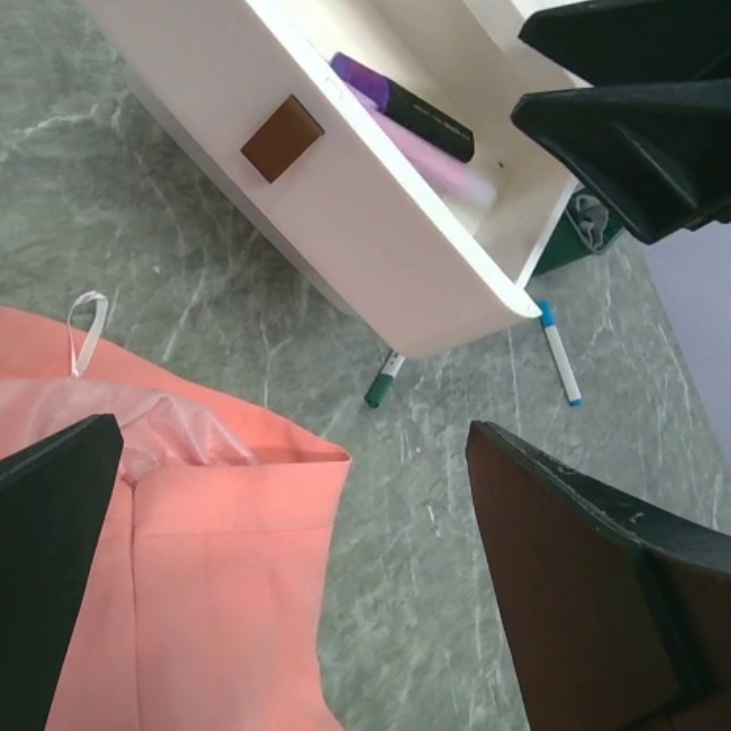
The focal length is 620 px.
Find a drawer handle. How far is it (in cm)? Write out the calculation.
Pixel: (291, 129)
Edge pixels: (264, 122), (298, 156)
Size in the image = √((298 - 264)² + (156 - 122)²) = 48 px
Actual size ≈ 2.0 cm
Distance from the camera = focal length · actual size / size in the image = 620 · 2.0 / 48 = 25.8 cm
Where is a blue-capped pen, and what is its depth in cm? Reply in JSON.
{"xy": [576, 398], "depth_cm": 67.6}
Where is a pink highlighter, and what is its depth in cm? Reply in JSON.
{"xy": [448, 174], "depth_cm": 36.8}
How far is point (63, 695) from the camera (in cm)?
28.1
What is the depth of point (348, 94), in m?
0.25
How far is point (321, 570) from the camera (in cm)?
38.6
